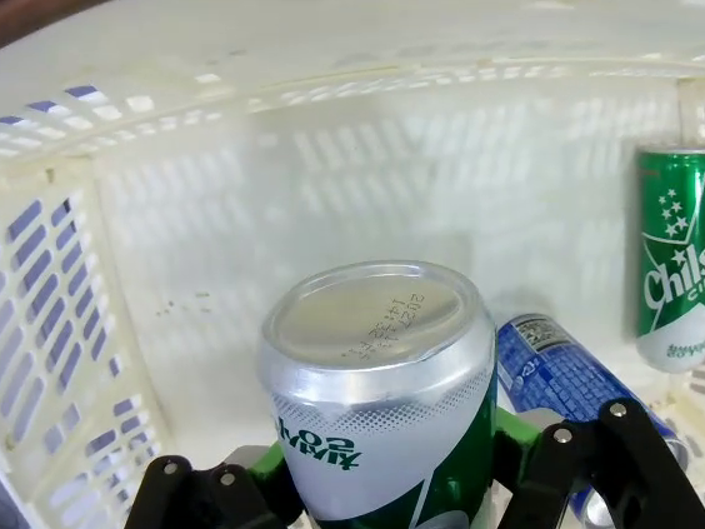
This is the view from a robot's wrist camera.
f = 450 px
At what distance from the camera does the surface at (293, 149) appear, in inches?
That's 8.9 inches.
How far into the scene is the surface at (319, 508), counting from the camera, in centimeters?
About 9.6 centimeters.
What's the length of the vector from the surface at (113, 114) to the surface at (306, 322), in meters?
Somewhere around 0.086 meters.
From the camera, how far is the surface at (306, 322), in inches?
4.0 inches.
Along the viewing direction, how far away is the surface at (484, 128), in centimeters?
Roughly 22.5 centimeters.
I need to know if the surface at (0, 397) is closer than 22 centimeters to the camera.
yes
